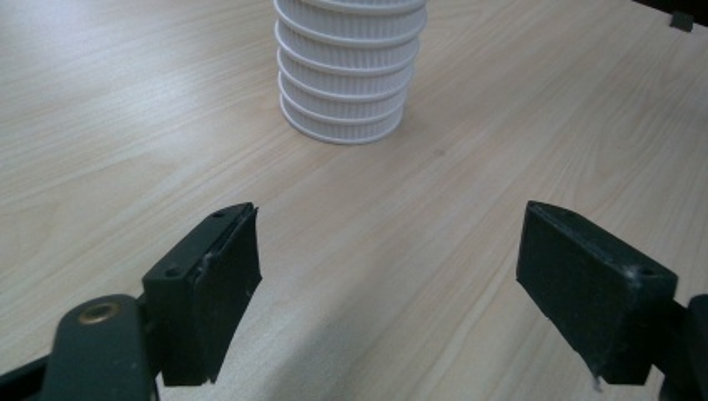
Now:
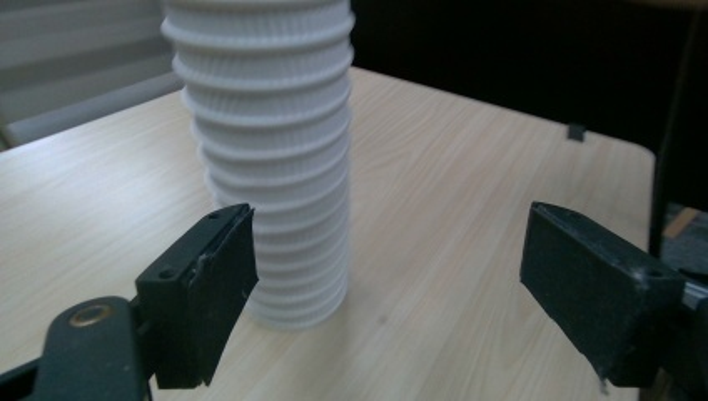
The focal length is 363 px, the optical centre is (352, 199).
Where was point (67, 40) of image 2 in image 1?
out of view
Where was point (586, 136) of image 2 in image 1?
[694, 26]
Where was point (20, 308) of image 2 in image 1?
[36, 78]
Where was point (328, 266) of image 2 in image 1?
[395, 60]
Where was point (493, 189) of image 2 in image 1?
[576, 58]
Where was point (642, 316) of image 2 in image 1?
on the gripper
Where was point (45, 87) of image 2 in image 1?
out of view
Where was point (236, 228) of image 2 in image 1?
on the gripper
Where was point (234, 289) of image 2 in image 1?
on the gripper
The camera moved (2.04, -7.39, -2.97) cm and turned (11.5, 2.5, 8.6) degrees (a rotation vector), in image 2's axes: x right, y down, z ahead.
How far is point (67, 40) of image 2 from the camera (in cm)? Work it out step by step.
Match in image 1: out of view, so can't triangulate
Depth by eye ≈ 120.8 cm
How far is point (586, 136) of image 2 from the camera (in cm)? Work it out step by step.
Match in image 1: (694, 26)
Lens distortion: small
Corrected for the turn = (694, 26) rotated by (-11.5, -2.5, -8.6) degrees = (619, 72)
Disparity in y = 72 - 136 = -64 px
Pixels from centre = 72 - 199 = -127 px
Depth = (focal length * move down - pixels from centre * move ahead) / disparity = (363 * (-7.39) - (-127) * (-2.97)) / (-64) = (-2682.57 - 377.19) / (-64) = -3059.76 / (-64) = 47.8 cm
